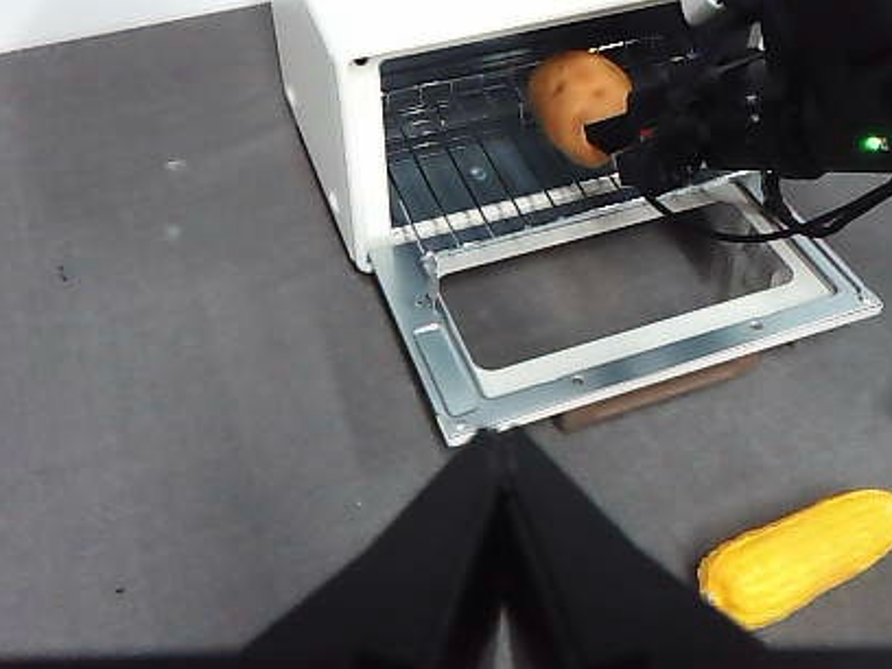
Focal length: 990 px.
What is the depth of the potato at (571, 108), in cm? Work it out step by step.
Actual size ~ 7.0 cm
Opposite edges: (558, 149), (592, 50)
Apparent size = sqrt((592 - 558)**2 + (149 - 50)**2) = 105 px
Depth = focal length * actual size / apparent size = 990 * 7.0 / 105 = 66.0 cm
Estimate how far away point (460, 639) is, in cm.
9.2
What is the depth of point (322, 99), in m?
0.611
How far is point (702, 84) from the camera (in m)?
0.518
